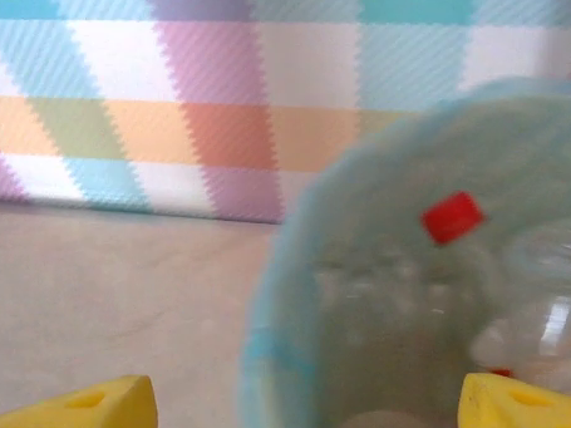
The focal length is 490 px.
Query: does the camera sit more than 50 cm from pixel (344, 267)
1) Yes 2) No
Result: 2
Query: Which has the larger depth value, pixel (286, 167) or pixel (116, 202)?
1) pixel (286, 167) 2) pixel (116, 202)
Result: 2
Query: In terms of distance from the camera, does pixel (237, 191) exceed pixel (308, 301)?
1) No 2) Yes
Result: 2
